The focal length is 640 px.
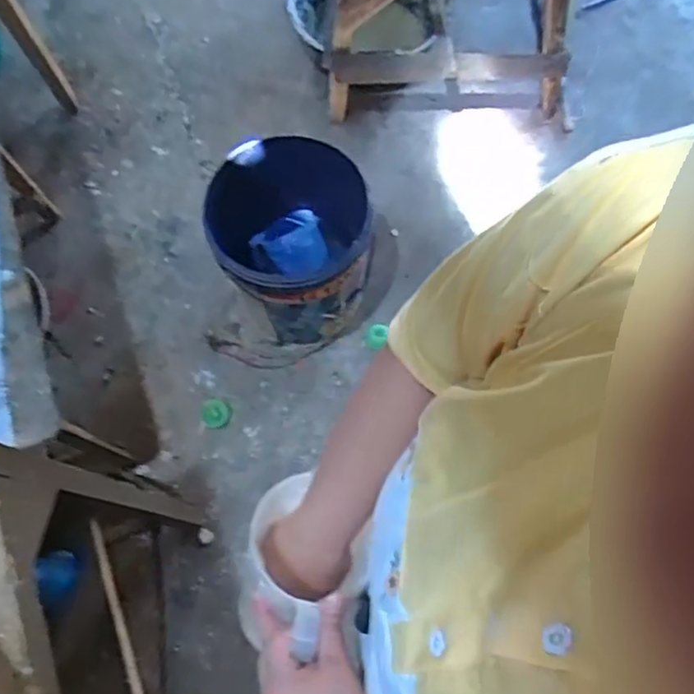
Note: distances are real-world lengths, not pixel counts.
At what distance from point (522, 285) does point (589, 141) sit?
1514 millimetres

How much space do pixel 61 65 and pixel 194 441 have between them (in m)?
1.000

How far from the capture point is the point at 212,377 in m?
1.469

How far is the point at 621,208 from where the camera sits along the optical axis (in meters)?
0.255

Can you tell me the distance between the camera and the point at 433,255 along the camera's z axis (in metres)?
1.580

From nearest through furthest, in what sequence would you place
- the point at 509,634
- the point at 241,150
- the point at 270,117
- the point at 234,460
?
the point at 509,634 < the point at 241,150 < the point at 234,460 < the point at 270,117

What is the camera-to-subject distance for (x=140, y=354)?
5.024 feet

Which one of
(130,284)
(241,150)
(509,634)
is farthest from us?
(130,284)

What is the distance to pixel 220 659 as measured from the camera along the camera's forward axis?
1.300 metres

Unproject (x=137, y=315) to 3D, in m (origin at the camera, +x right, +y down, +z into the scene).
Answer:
(-0.491, -0.073, 1.540)

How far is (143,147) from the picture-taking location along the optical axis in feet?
5.583

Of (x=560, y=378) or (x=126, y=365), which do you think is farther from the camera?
(x=126, y=365)

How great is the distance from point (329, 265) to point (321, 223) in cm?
30.3

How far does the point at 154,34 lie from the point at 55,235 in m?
0.634

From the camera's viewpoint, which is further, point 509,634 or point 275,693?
point 275,693

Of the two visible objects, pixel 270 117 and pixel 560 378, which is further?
pixel 270 117

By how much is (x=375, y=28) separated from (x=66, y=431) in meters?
1.107

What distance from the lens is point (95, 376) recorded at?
1.500 meters

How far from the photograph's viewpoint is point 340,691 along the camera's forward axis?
16.96 inches

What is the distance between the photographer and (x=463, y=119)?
1.664m

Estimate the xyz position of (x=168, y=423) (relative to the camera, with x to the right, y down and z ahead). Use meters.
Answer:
(-0.394, 0.170, 1.433)

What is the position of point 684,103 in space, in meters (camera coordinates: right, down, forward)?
(0.868, -0.624, 1.632)

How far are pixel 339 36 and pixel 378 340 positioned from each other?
2.177 feet
